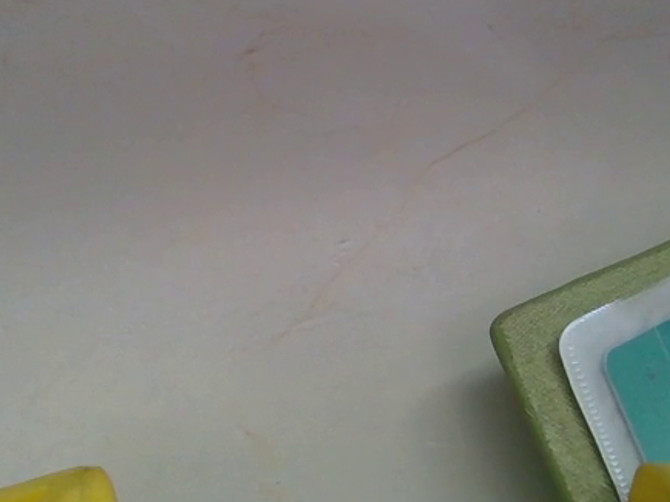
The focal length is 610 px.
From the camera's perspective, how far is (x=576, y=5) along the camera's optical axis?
0.443 ft

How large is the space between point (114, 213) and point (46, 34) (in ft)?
0.136

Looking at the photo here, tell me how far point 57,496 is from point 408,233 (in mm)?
78

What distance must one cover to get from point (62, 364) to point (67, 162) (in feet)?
0.134

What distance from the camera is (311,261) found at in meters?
0.125

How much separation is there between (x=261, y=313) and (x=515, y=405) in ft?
0.181

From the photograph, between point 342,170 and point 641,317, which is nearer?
point 641,317

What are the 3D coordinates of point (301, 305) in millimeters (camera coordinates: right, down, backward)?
(-7, 11, -123)

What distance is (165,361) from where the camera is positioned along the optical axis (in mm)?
121

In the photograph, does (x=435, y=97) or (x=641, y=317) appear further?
(x=435, y=97)

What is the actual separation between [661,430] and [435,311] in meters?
0.046

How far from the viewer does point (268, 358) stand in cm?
12.2

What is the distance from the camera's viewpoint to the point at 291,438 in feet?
0.391

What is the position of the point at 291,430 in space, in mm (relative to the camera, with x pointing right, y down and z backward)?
(-9, 36, -119)

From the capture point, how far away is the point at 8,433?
0.387 feet

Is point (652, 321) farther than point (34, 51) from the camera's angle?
No

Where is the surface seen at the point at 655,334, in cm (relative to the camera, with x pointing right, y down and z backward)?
(5.6, 1.5, -10.3)

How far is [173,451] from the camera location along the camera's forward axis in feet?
0.388

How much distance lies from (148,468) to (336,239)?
0.058m

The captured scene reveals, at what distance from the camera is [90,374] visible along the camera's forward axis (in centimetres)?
12.0

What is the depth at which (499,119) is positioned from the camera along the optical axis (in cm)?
13.0
